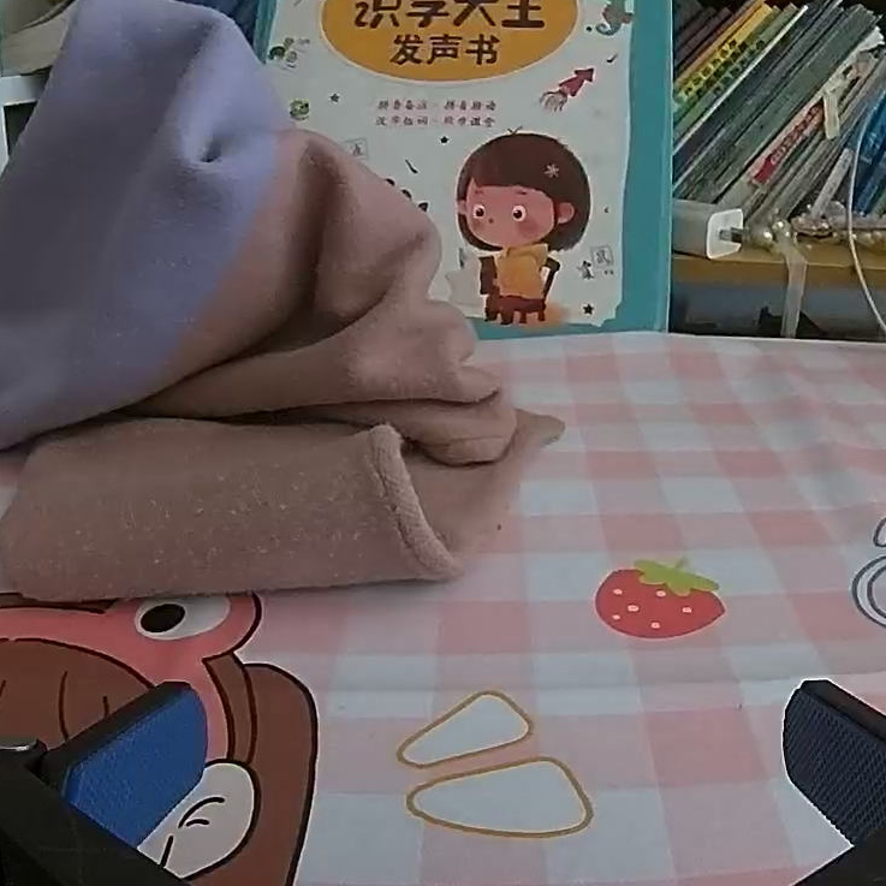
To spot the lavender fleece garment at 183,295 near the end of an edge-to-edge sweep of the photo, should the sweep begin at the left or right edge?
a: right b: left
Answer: a
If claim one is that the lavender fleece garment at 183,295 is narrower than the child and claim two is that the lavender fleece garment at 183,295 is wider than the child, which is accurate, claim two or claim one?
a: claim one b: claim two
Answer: b
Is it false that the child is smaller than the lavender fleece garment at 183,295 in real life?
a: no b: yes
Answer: a
